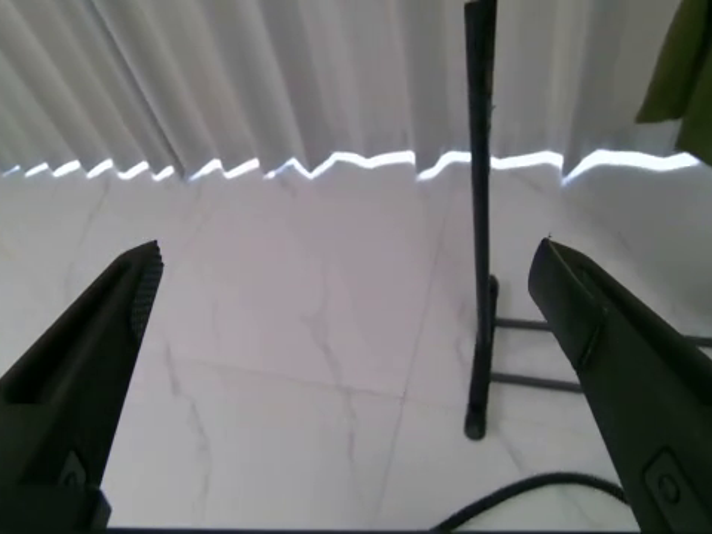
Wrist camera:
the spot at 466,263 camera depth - 1.28 m
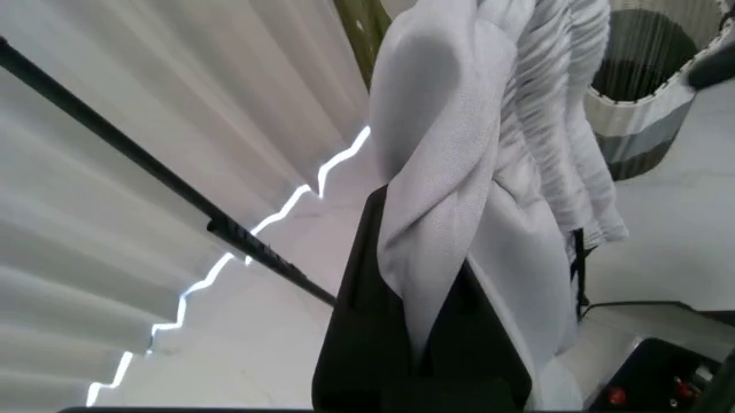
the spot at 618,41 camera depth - 1.14 m
